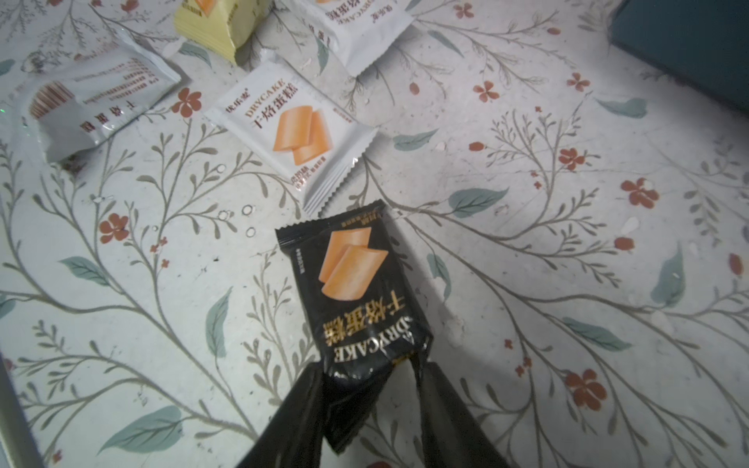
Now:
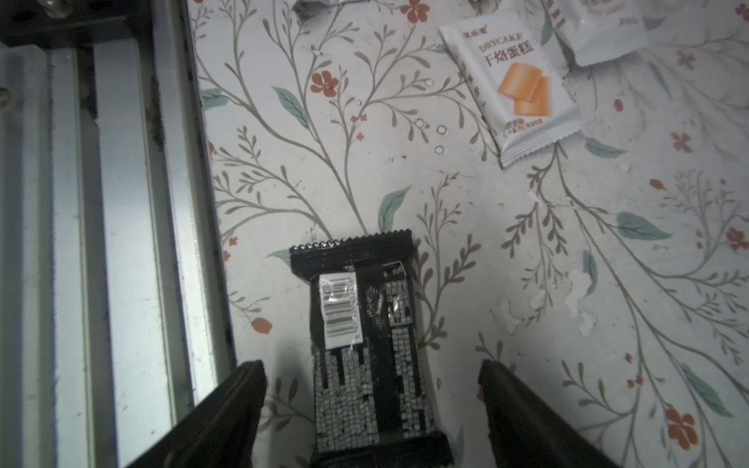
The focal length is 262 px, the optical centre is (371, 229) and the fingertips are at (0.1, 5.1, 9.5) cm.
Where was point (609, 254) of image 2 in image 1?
[454, 244]
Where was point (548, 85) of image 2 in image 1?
[321, 118]
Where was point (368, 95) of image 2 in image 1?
[162, 215]
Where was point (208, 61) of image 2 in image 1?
out of view
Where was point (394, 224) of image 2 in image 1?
[226, 337]
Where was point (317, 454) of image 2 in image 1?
out of view
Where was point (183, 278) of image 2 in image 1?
out of view
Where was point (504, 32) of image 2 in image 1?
[266, 86]
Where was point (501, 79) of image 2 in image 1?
[274, 136]
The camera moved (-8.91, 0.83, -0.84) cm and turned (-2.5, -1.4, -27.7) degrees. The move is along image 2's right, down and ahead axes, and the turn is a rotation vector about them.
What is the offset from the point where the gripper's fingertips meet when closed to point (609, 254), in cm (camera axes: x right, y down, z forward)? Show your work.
Same point in image 1: (454, 244)
Lens distortion: small
With the camera's turn undone = (454, 244) rotated by (2.5, 1.4, 27.7) degrees = (447, 272)
Disparity in x = 447 - 609 = -162 px
Pixels from centre = 447 - 371 = 76 px
Depth = (focal length * move right - pixels from centre * move ahead) / disparity = (262 * (-8.91) - 76 * (-0.84)) / (-162) = (-2334.42 - (-63.84)) / (-162) = -2270.58 / (-162) = 14.0 cm
Right of the camera ≈ 12.8 cm
Down from the camera ≈ 1.2 cm
From the fingertips = (right, down, depth) - fingertips = (12.8, 1.2, 14.0) - (0.1, 5.1, 9.5) = (12.7, -3.9, 4.5) cm
Would closing now pinch that exact spot? no
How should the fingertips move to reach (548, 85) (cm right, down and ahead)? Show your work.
Same point in image 1: (321, 118)
Lens distortion: small
With the camera's turn undone = (321, 118) rotated by (2.5, 1.4, 27.7) degrees = (387, 96)
Disparity in x = 387 - 548 = -161 px
Pixels from centre = 387 - 371 = 16 px
Depth = (focal length * move right - pixels from centre * move ahead) / disparity = (262 * (-8.91) - 16 * (-0.84)) / (-161) = (-2334.42 - (-13.44)) / (-161) = -2320.98 / (-161) = 14.4 cm
Right of the camera ≈ 9.8 cm
Down from the camera ≈ -7.4 cm
From the fingertips = (right, down, depth) - fingertips = (9.8, -7.4, 14.4) - (0.1, 5.1, 9.5) = (9.7, -12.5, 4.9) cm
Would closing now pinch that exact spot? no
